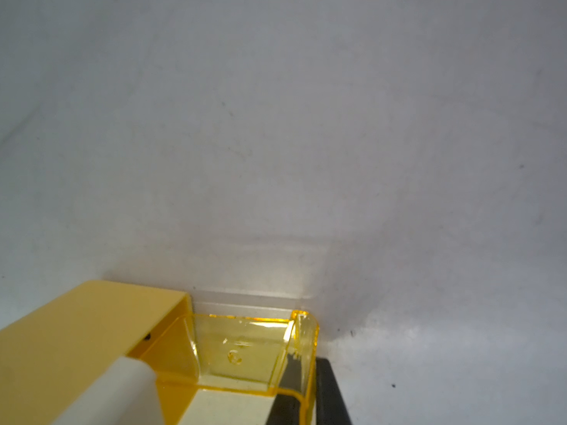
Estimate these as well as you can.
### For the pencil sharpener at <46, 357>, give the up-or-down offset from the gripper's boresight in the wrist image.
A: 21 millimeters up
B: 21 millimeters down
A

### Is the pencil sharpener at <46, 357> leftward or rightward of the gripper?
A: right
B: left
B

